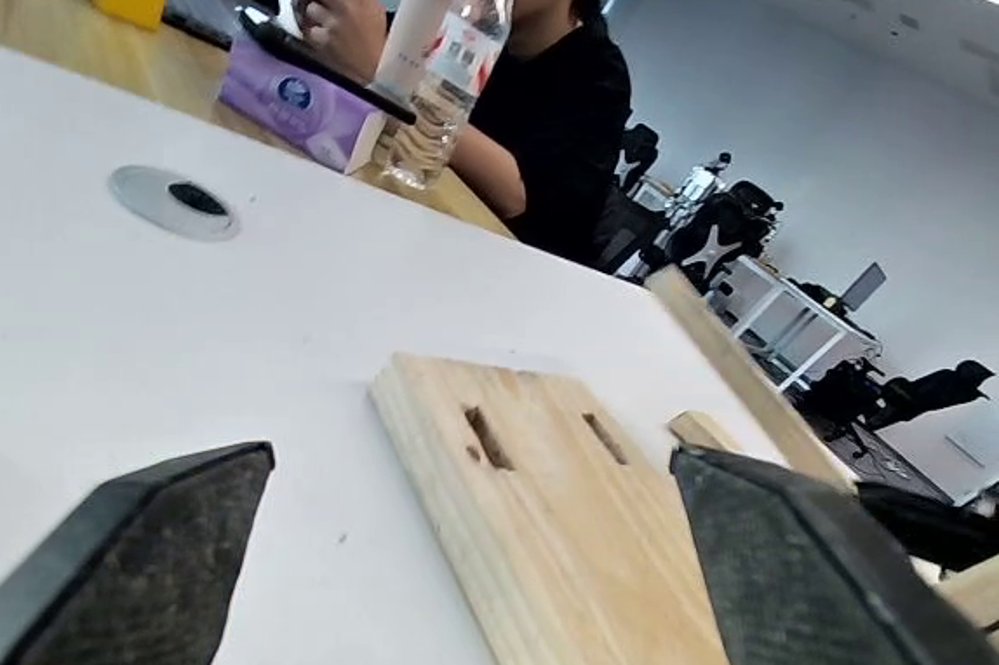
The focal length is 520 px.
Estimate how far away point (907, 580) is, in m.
0.05
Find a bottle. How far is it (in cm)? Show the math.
Pixel: (474, 28)
Opposite edges: (432, 52), (488, 77)
Apparent size = √((488 − 432)² + (77 − 52)²) = 61 px
Actual size ≈ 6.2 cm
Depth = focal length × actual size ÷ apparent size = 520 × 6.2 ÷ 61 = 52.9 cm
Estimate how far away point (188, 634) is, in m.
0.07
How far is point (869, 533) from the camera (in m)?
0.06
